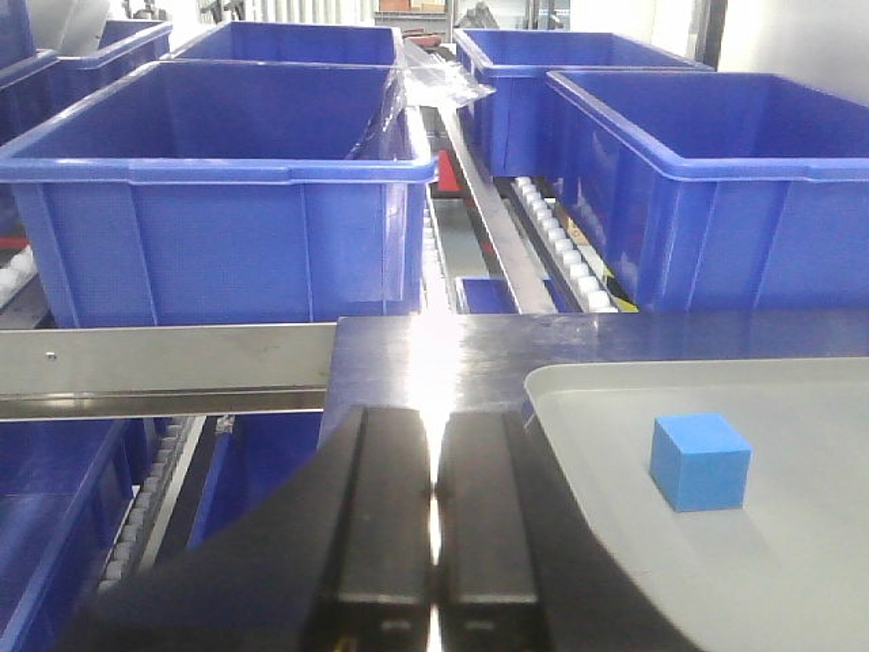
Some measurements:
Operator: Looking at this photo, what's the depth of the blue block at pixel column 697, row 461? Tell me briefly.
Robot: About 319 millimetres from the camera.
Operator: The blue block at pixel column 697, row 461: how wide? Tell me briefly.
Robot: 47 millimetres
